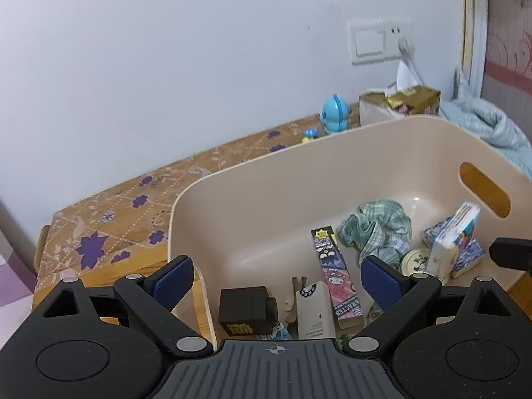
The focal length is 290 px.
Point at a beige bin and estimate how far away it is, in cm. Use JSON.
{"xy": [356, 152], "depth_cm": 29.9}
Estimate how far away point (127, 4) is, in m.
0.34
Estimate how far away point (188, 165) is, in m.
0.51
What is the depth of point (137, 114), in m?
0.45
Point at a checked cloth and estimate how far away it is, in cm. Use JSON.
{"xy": [376, 226], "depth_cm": 27.9}
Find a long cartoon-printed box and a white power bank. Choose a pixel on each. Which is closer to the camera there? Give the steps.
Long cartoon-printed box: at (335, 274), depth ~ 26.9 cm
White power bank: at (314, 313), depth ~ 23.9 cm
Depths: 23.9 < 26.9
Answer: white power bank
